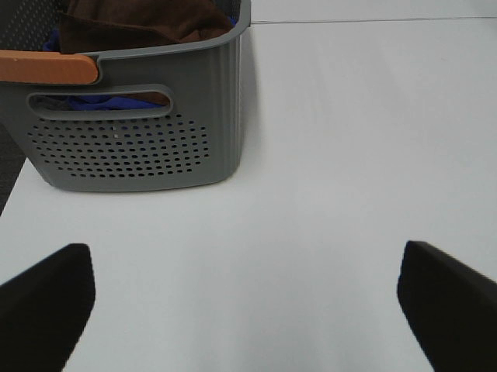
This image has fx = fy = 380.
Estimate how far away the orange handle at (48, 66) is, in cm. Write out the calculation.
Actual size ≈ 2.3 cm
Opposite edges: (48, 83), (49, 52)
Apparent size = √((49 − 48)² + (83 − 52)²) = 31 px
Distance from the camera = focal length × actual size ÷ apparent size = 380 × 2.3 ÷ 31 = 28.2 cm
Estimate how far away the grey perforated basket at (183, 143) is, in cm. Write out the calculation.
Actual size ≈ 22.7 cm
Opposite edges: (31, 161), (239, 82)
Apparent size = √((239 − 31)² + (161 − 82)²) = 222 px
Distance from the camera = focal length × actual size ÷ apparent size = 380 × 22.7 ÷ 222 = 38.9 cm
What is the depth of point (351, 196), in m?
0.434
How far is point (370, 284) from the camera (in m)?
0.366
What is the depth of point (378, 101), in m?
0.539
